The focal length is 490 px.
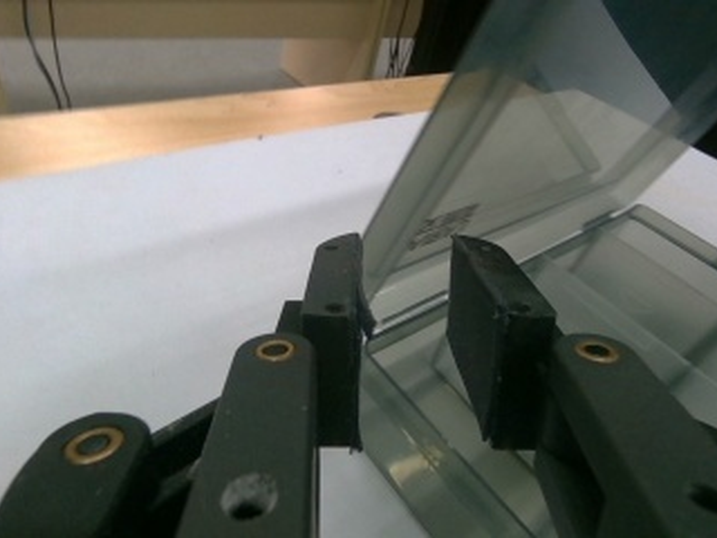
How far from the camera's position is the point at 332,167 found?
297mm

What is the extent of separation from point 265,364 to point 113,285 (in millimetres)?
148

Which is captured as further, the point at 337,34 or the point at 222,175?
the point at 337,34

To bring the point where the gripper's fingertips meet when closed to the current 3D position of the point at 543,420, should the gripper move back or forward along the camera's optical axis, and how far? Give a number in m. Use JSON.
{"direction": "back", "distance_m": 0.032}

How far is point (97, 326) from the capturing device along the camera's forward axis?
0.581ft

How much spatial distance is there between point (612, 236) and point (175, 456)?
8.47 inches

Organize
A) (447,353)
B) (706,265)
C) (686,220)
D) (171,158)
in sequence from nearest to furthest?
1. (447,353)
2. (706,265)
3. (171,158)
4. (686,220)

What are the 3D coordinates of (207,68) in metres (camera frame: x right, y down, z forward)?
(-0.628, -0.833, 2.009)

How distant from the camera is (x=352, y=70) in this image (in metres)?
1.81

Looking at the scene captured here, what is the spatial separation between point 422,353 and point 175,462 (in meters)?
0.14

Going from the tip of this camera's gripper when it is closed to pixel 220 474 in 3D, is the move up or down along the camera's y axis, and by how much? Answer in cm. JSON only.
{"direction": "down", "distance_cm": 2.0}

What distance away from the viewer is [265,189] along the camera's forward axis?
265 millimetres

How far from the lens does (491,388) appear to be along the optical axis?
0.271ft

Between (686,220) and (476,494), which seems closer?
(476,494)

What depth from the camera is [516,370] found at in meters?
0.08

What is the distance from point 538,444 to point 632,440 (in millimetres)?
28

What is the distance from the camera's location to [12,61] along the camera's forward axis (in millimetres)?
1373

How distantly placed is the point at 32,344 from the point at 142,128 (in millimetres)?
203

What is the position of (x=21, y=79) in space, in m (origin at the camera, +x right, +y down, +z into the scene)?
(-0.996, -0.559, 1.419)

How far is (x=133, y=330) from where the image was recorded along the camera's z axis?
7.04 inches

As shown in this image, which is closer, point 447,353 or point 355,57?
point 447,353

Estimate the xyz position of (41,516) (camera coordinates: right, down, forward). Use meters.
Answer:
(-0.032, 0.025, 0.048)

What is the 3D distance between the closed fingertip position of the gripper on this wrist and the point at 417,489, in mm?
69

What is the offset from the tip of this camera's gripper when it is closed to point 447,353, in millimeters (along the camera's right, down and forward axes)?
(25, 31, 77)

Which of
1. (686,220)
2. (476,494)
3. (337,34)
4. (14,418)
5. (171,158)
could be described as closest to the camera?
(476,494)

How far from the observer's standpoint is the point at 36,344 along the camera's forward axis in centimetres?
16.6

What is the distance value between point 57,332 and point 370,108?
1.084 feet
